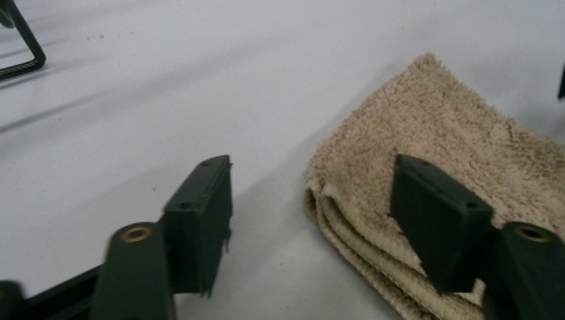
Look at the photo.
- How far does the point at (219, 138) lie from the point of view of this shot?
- 13.8cm
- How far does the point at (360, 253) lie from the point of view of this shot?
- 10.4cm
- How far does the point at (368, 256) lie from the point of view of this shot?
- 10.1cm
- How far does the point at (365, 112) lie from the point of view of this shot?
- 14.8cm
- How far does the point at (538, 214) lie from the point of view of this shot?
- 13.4cm
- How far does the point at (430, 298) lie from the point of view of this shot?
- 9.4cm
